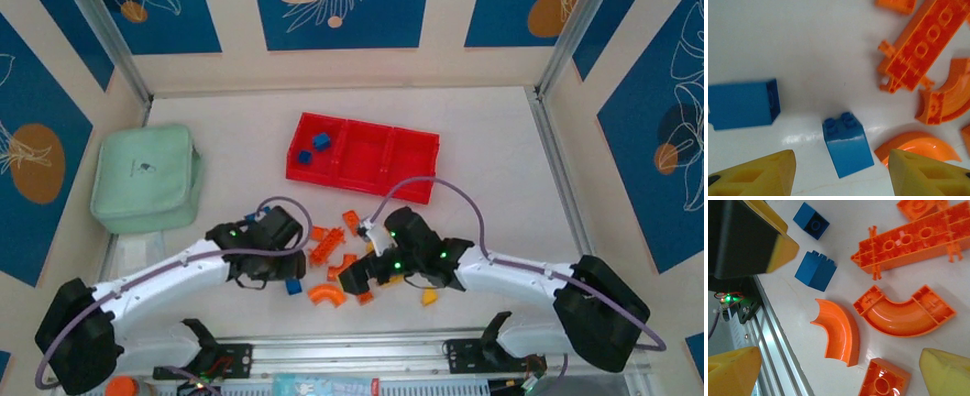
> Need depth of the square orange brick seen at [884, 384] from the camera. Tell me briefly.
Depth: 13.7cm.
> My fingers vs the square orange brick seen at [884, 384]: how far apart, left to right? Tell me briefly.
Probably 3.8cm to the right.
